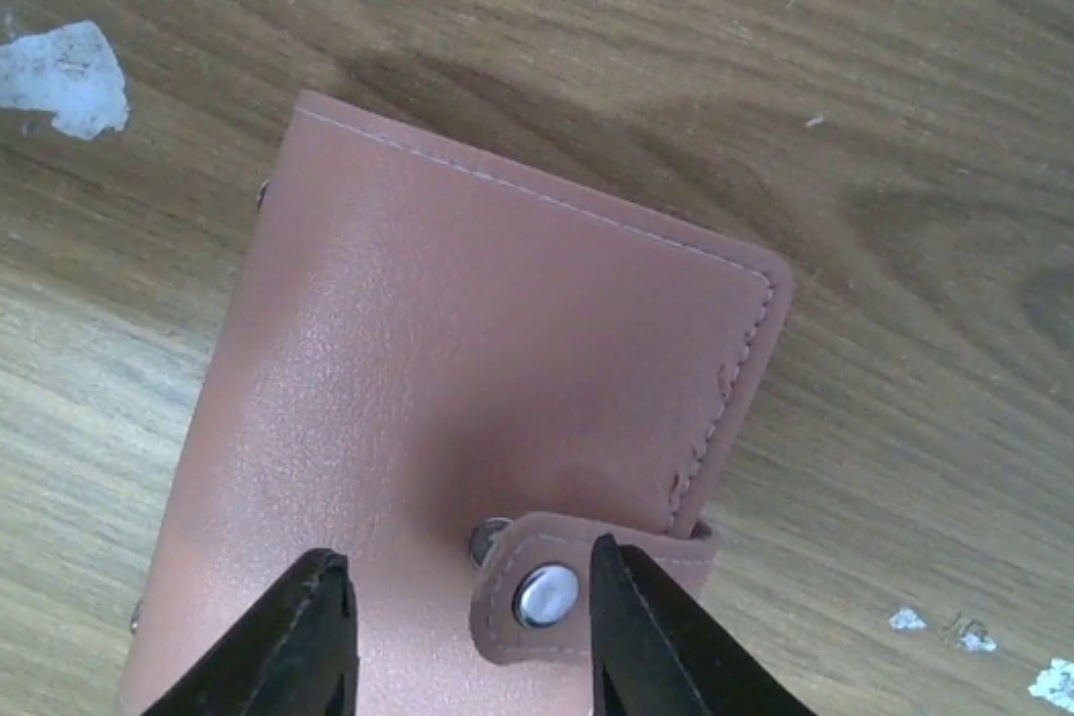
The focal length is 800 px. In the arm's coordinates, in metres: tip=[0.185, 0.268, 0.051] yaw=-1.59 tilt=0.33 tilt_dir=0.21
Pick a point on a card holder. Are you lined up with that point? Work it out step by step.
Card holder: pixel (473, 344)
Where the gripper would land: (478, 566)
Gap right in the picture ≈ -0.001 m
Gap up in the picture ≈ 0.027 m
Picture right, in the arm's axes = (cos(yaw), sin(yaw)) = (cos(-1.59), sin(-1.59)) = (-0.019, -1.000)
Picture up, in the arm's axes = (-sin(yaw), cos(yaw)) = (1.000, -0.019)
Move = gap right × picture right + gap up × picture up = -0.001 × (-0.019, -1.000) + 0.027 × (1.000, -0.019) = (0.027, 0.000) m
Goal = tip + move = (0.185, 0.268) + (0.027, 0.000) = (0.212, 0.268) m
Distance to move = √(0.027² + 0.000²) = 0.027 m
Lined up (within 0.02 m)? 0.027 ≥ 0.02, so no
